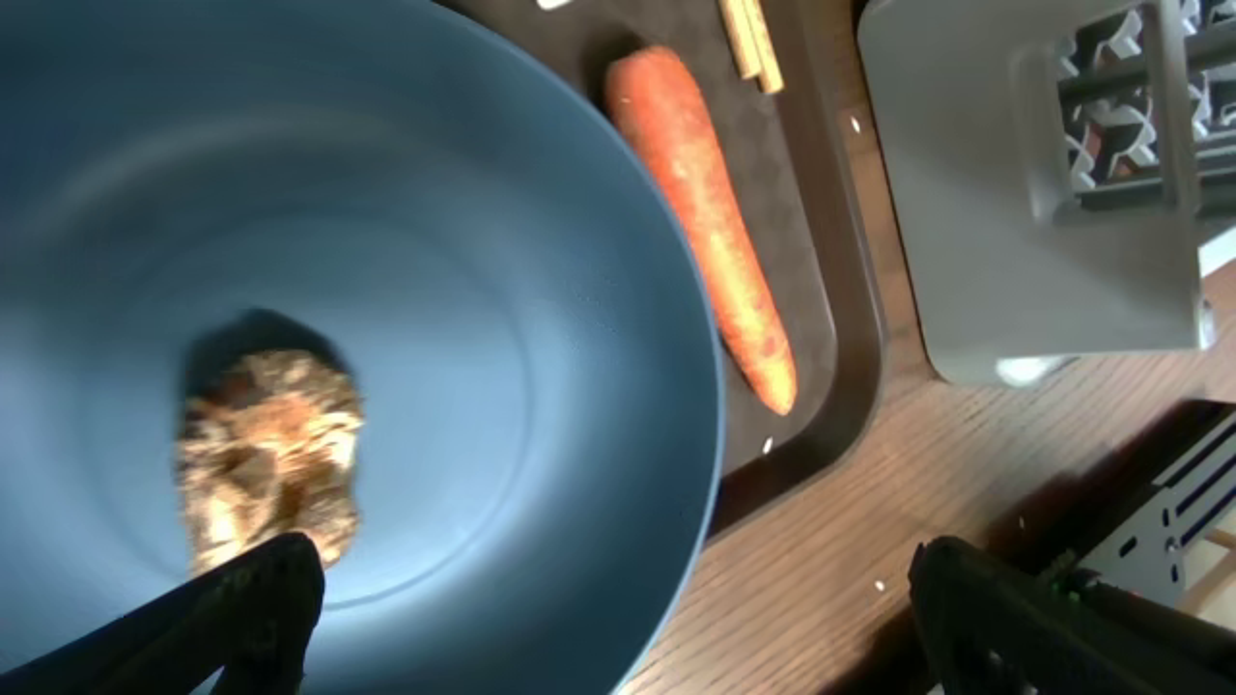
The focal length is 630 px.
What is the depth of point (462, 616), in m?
0.190
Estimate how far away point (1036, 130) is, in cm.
21.5
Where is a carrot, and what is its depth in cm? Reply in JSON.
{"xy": [659, 112], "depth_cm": 18.7}
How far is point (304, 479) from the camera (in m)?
0.159
